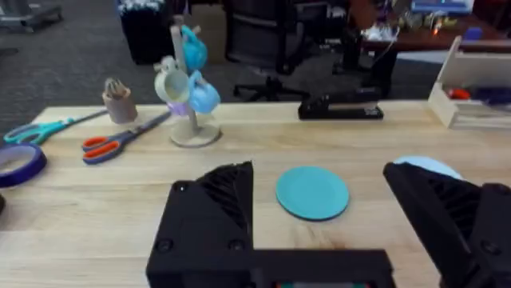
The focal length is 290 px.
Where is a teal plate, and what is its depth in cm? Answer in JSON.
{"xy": [312, 192], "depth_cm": 46.7}
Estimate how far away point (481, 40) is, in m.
1.311
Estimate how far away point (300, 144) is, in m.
0.573
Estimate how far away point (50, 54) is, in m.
3.562
